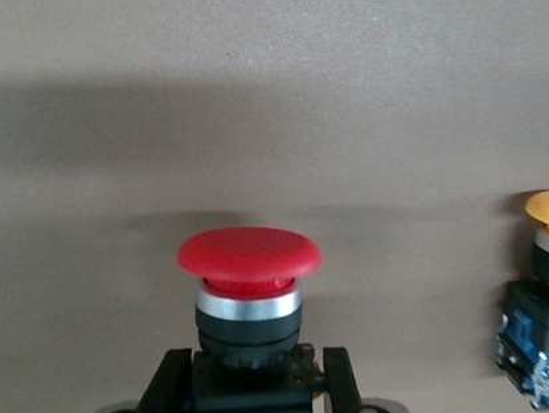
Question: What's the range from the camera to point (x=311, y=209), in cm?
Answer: around 18.6 centimeters

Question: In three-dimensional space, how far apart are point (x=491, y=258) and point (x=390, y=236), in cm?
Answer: around 4.2 centimeters

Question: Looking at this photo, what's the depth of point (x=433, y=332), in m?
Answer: around 0.203 meters

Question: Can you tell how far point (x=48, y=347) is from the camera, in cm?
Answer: around 19.2 centimeters

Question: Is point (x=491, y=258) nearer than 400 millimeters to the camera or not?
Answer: yep

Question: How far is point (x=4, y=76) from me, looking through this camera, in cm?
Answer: around 16.7 centimeters

